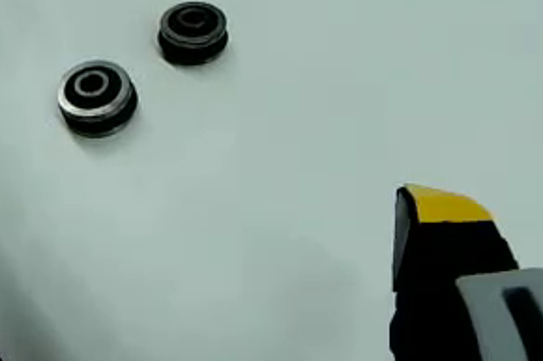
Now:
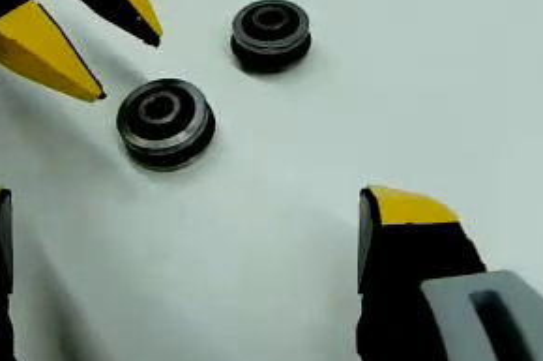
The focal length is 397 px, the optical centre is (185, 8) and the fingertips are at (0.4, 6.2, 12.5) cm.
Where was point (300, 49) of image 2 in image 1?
[217, 46]
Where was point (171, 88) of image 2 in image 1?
[102, 68]
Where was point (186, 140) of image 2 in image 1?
[111, 111]
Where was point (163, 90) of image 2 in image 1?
[96, 69]
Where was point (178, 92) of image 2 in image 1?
[108, 72]
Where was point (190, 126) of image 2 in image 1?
[115, 100]
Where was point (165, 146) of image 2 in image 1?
[93, 115]
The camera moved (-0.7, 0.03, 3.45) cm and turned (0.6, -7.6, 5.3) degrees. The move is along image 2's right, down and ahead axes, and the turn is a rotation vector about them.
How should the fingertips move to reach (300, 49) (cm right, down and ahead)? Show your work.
Match in image 1: (217, 46)
Lens distortion: too large to triangulate
Depth by eye ≈ 19.8 cm
Right of the camera ≈ 5.9 cm
Down from the camera ≈ 2.1 cm
Offset = (right, down, depth) - fingertips = (5.9, 2.1, 19.8) - (0.4, 6.2, 12.5) = (5.5, -4.1, 7.3) cm
Between the fingers? no
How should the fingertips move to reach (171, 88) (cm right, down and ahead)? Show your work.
Match in image 1: (102, 68)
Lens distortion: small
Without the rotation = (102, 68) rotated by (-0.6, 7.6, -5.3) degrees = (162, 76)
Shift in y = 76 - 88 = -12 px
Pixels from centre = 76 - 8 = 68 px
Depth = (focal length * move down - pixels from centre * move ahead) / shift = (397 * 0.03 - 68 * 3.45) / (-12) = (11.91 - 234.6) / (-12) = -222.69 / (-12) = 18.6 cm
Right of the camera ≈ -0.7 cm
Down from the camera ≈ 3.9 cm
Offset = (right, down, depth) - fingertips = (-0.7, 3.9, 18.6) - (0.4, 6.2, 12.5) = (-1.1, -2.3, 6.1) cm
Between the fingers? no
